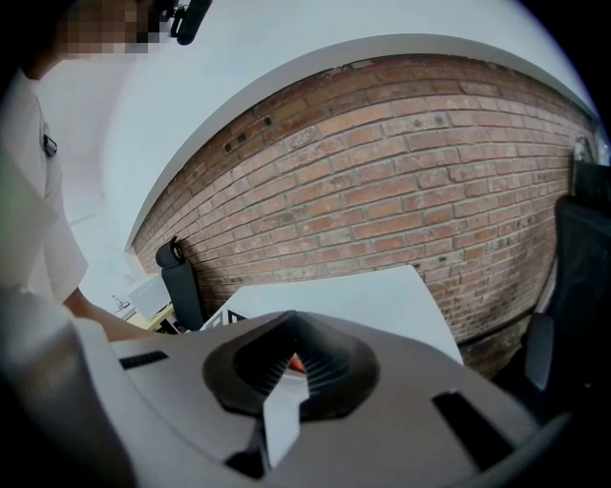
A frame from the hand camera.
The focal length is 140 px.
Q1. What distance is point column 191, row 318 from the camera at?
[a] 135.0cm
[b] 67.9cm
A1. b

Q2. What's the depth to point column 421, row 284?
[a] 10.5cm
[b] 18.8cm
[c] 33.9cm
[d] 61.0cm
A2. c

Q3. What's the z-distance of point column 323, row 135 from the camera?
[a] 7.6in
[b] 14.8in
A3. b

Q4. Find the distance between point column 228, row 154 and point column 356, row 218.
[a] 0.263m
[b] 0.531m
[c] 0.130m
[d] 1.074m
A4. b

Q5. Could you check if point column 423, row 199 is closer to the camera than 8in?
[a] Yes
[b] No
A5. b

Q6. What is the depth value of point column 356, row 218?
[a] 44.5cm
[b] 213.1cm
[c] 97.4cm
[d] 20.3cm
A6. a

